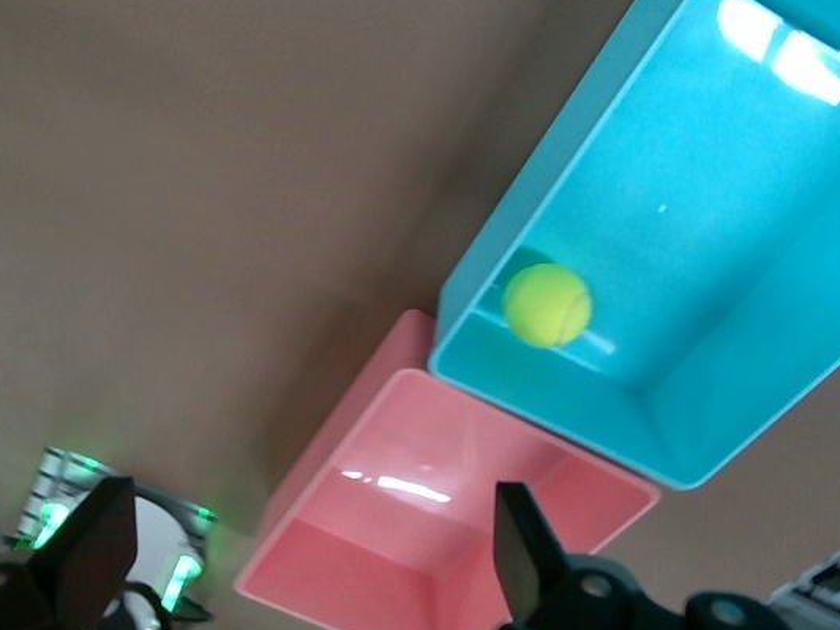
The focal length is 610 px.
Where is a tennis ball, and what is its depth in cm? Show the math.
Location: (548, 302)
Endpoints: (516, 274), (577, 336)
Span in pixels = sqrt((577 - 516)**2 + (336 - 274)**2) = 87 px
Real span ~ 6.7 cm
Distance from the camera = focal length * real span / span in pixels = 610 * 6.7 / 87 = 47.0 cm
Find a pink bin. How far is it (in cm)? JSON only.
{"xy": [376, 537], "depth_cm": 58.8}
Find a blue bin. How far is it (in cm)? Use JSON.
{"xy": [692, 182], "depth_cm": 44.9}
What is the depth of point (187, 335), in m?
0.49
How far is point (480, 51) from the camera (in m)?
0.42
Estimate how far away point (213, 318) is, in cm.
48.9
